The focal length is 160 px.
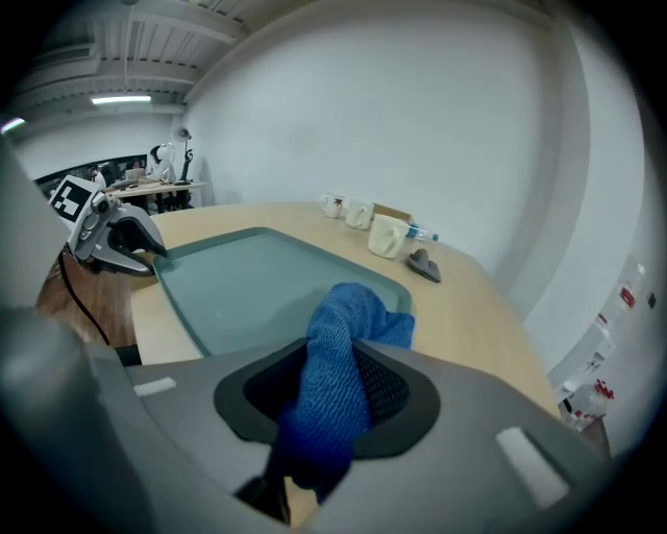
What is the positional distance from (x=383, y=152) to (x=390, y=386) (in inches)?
40.23

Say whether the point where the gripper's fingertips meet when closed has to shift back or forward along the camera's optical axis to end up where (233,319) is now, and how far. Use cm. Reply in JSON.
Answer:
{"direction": "forward", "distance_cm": 3.6}

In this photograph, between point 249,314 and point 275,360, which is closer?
point 275,360

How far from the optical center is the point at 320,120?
88.0 cm

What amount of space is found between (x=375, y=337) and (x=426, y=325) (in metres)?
0.130

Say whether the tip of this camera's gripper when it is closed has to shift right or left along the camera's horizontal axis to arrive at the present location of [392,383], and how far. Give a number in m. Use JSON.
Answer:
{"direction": "right", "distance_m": 0.035}

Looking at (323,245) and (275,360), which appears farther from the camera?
(323,245)

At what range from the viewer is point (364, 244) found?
1.404 ft

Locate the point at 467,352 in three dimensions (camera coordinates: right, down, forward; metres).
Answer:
(0.185, 0.122, 0.156)

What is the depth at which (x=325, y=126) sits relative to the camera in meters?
0.880

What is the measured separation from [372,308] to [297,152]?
4.382 feet

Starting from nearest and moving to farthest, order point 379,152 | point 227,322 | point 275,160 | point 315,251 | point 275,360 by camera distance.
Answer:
point 275,360 → point 227,322 → point 315,251 → point 379,152 → point 275,160

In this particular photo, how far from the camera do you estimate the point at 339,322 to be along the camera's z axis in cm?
10.4

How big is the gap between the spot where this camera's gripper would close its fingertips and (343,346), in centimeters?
2.0

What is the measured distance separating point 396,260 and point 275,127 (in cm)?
153.7

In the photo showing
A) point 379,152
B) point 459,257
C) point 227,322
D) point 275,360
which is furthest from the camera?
point 379,152

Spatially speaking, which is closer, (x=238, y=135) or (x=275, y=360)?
(x=275, y=360)

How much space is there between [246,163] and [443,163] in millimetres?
1797

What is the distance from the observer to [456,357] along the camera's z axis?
0.149 m

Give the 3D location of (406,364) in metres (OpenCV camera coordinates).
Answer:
(0.038, 0.051, 0.066)

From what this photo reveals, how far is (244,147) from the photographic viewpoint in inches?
54.21

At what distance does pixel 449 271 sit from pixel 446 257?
0.163 meters

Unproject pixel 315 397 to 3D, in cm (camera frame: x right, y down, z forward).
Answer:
(-0.9, 7.4, 7.0)

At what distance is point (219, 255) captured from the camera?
0.230 meters

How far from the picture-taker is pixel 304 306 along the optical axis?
18.2 centimetres

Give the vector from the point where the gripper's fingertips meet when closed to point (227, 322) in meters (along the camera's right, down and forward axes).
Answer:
(-0.098, 0.008, 0.030)

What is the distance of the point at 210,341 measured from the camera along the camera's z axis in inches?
4.48
